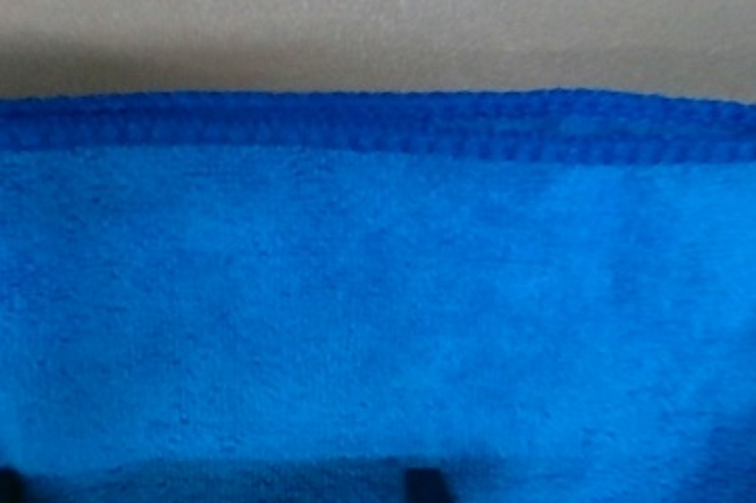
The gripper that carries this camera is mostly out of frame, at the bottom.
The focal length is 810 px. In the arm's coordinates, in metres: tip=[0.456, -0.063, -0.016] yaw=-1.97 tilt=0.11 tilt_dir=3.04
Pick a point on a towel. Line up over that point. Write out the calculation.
Towel: pixel (260, 286)
Going straight down, the gripper lands at: (211, 499)
Offset right in the picture: about 0.009 m
Offset up in the picture: about 0.050 m
Picture right, in the arm's axes = (cos(yaw), sin(yaw)) = (cos(-1.97), sin(-1.97)) = (-0.389, -0.921)
Picture up, in the arm's axes = (-sin(yaw), cos(yaw)) = (0.921, -0.389)
Move = offset right * picture right + offset up * picture up = 0.009 * (-0.389, -0.921) + 0.050 * (0.921, -0.389) = (0.043, -0.028) m
Goal = tip + move = (0.456, -0.063) + (0.043, -0.028) = (0.499, -0.091) m
Distance to move = sqrt(0.043^2 + (-0.028)^2) = 0.051 m
Lined up before moving (within 0.02 m)? 0.051 >= 0.02, so no
